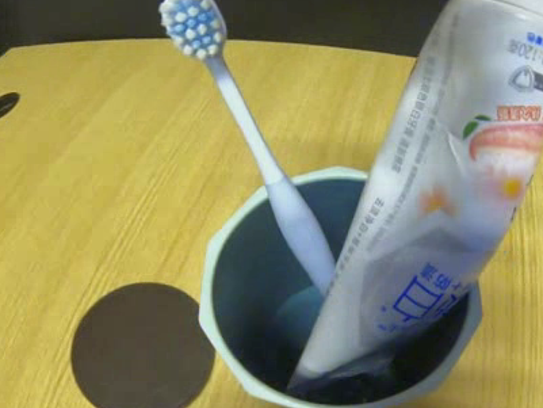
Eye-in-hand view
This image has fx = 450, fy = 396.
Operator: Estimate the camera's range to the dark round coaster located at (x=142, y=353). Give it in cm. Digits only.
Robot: 20.8
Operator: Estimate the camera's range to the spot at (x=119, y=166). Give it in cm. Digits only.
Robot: 29.9
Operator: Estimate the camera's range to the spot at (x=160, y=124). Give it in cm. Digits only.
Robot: 32.3
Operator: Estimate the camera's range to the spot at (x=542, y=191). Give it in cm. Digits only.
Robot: 24.0
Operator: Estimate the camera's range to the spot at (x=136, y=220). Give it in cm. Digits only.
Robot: 26.5
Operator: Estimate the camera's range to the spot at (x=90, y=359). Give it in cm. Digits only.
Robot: 20.8
